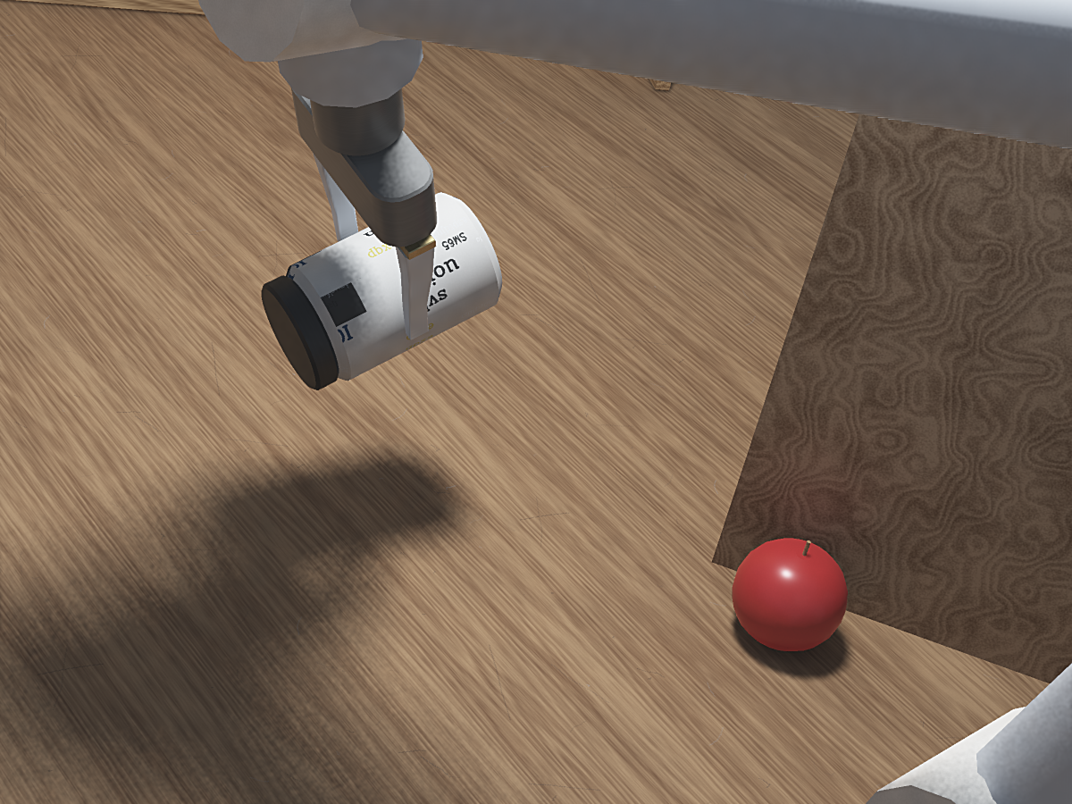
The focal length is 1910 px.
please estimate depth for the jar at [363, 297]
Roughly is fine. Spell it out.
=> one thousand sixty-four millimetres
If I'm looking through this camera, how far away is the surface at [626, 162]? Roughly is fine. Spell it out.
=> one thousand six hundred sixty-six millimetres
The surface at [975, 238] and the surface at [998, 81]: which one is nearer to the camera?
=> the surface at [998, 81]
What distance is the surface at [952, 138] from the camera at? Roughly is fine. Spell it out.
=> one thousand thirty-nine millimetres
How far does the surface at [936, 431] lie from the point of view of this shot? Roughly is fine. Spell it out.
=> one thousand one hundred thirty-three millimetres
nearer the camera? the surface at [165, 678] or the surface at [305, 479]
=> the surface at [165, 678]
